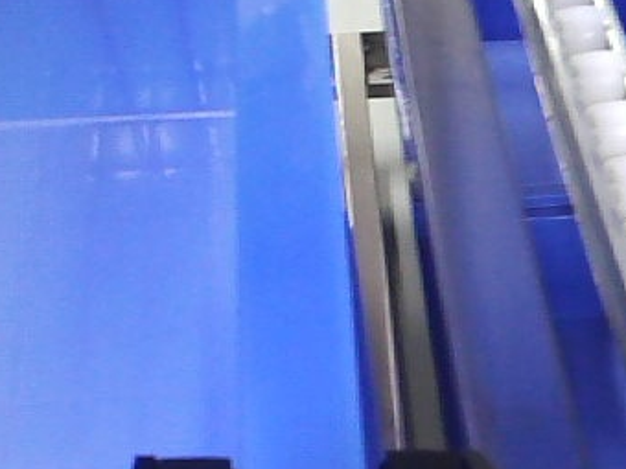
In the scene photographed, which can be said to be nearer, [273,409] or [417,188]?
[273,409]

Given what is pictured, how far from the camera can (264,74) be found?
0.602 feet

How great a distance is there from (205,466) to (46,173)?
0.763 ft

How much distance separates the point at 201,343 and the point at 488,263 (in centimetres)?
11.1

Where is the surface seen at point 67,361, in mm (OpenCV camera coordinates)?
(-78, 40, 285)

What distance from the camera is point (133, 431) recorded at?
27.6cm

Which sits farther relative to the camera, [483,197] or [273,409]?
[483,197]

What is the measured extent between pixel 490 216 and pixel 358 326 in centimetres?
21.2

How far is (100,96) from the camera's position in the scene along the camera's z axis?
1.073 feet

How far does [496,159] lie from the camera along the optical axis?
37.0 centimetres

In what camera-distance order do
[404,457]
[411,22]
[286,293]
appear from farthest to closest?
[411,22] > [286,293] > [404,457]

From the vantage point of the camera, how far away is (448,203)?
0.35 meters

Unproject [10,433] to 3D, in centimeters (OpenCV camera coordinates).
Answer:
(-9.3, 6.1, 27.6)

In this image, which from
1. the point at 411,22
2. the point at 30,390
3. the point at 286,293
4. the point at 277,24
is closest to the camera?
the point at 286,293

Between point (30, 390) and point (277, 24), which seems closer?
point (277, 24)

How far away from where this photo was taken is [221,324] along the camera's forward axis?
31.9cm

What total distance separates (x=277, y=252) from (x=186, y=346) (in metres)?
0.16

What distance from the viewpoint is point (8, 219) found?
30.7 cm

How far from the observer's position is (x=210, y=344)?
0.31 m

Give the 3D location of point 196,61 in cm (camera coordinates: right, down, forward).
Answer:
(-4.2, -6.1, 32.5)

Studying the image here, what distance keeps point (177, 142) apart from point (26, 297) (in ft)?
0.25

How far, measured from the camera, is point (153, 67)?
32.1 cm

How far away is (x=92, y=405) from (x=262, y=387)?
0.525 ft
